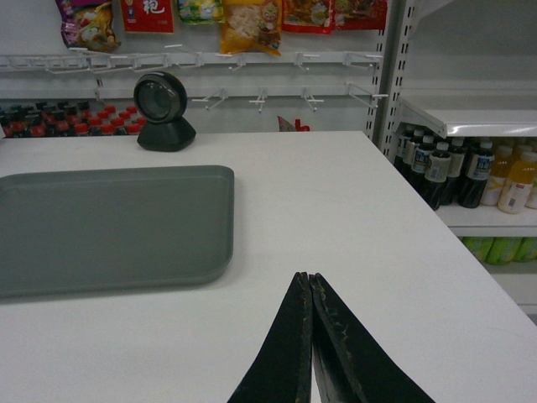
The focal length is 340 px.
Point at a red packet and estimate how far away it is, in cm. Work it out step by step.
Location: (144, 16)
Edges: (122, 16), (172, 16)
Size in the image = 172 - 122 = 50 px
Physical size: about 14.1 cm
Depth = focal length * physical size / size in the image = 340 * 14.1 / 50 = 95.9 cm
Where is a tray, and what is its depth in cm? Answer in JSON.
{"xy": [161, 243], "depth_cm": 37.4}
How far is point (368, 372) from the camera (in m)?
0.06
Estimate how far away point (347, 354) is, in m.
0.07
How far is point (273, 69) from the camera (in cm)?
105.1
